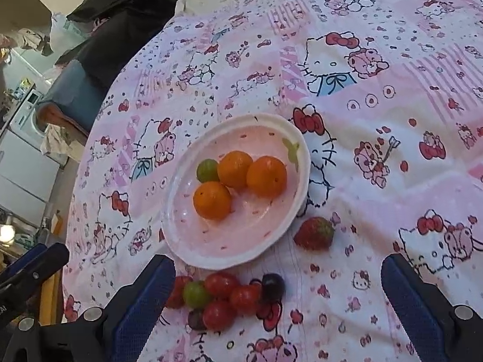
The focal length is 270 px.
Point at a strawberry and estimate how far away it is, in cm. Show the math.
Pixel: (314, 235)
Opposite edges: (299, 228), (332, 239)
Span in pixels = √((332 − 299)² + (239 − 228)²) = 35 px
True span ≈ 3.1 cm
Depth = focal length × true span / span in pixels = 270 × 3.1 / 35 = 23.9 cm
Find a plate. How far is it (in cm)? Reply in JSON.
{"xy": [204, 243], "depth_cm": 30.1}
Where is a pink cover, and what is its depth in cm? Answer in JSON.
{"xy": [464, 104], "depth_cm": 21.8}
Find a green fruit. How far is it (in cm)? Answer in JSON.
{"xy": [206, 172], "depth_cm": 33.0}
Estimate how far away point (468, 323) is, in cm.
5.8
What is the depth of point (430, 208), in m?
0.203
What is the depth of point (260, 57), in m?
0.431
